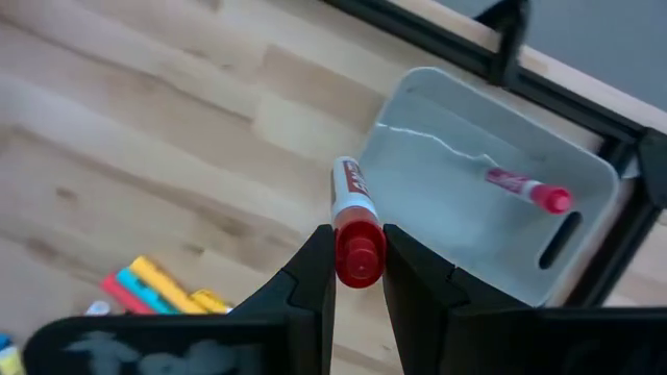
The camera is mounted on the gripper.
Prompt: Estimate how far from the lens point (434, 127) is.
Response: around 33.4 cm

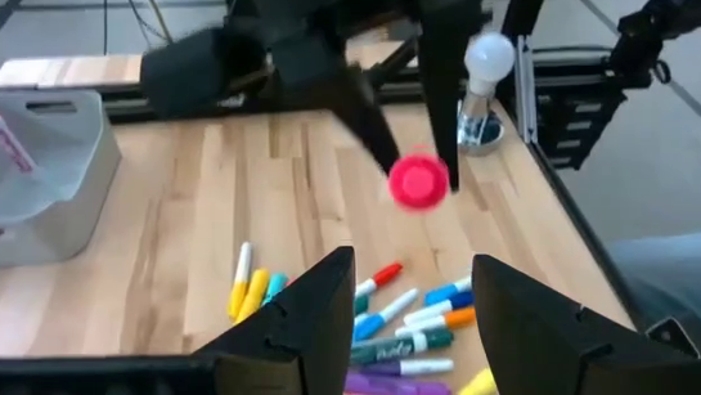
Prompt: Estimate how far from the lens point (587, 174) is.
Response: around 167.8 cm

